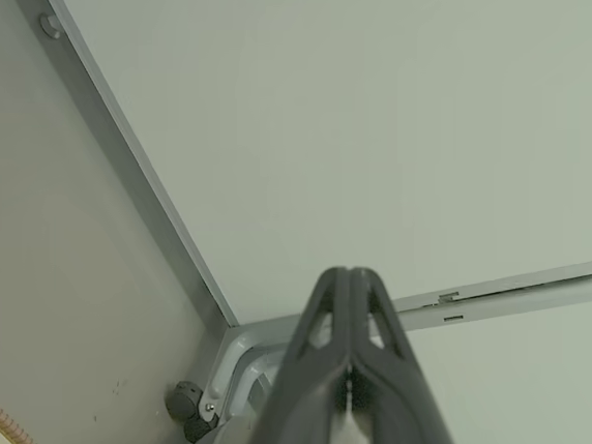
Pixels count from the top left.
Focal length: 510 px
From the lens, the point at <519, 29> is about 64.4 cm away.
From the camera's viewpoint, the closer of the point at <258, 267> and the point at <18, 137> is the point at <18, 137>.
The distance from the camera to the point at <235, 349> is 94.5 cm.
Between the point at <506, 218> and the point at <496, 23>, the nearer to the camera turns out to be the point at <496, 23>.
The direct distance between the point at <235, 349> and the point at <258, 267> works out to 16.8 cm.
